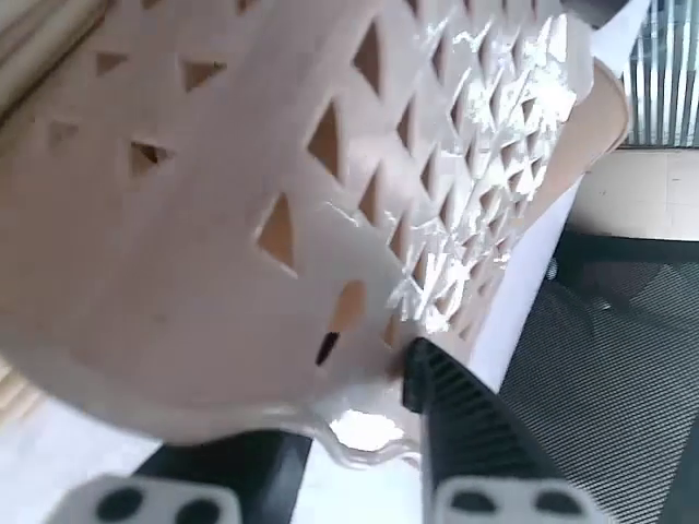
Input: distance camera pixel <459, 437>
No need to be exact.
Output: about 9 cm
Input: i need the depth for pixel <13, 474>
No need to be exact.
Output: about 13 cm
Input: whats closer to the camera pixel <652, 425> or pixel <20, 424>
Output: pixel <20, 424>
